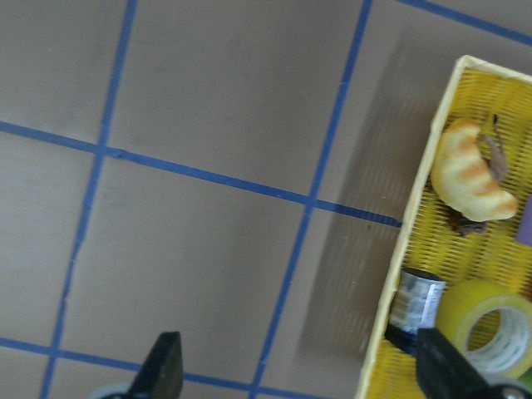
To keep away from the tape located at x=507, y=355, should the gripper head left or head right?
left

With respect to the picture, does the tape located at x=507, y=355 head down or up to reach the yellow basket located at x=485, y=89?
up

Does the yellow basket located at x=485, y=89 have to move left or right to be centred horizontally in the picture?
left

